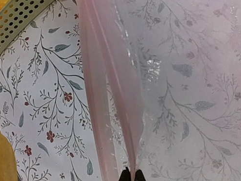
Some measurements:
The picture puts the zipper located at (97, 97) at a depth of 244 mm.
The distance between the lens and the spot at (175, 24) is 238 mm.
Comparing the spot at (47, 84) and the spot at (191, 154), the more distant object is the spot at (47, 84).
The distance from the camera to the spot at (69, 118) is 250 mm.
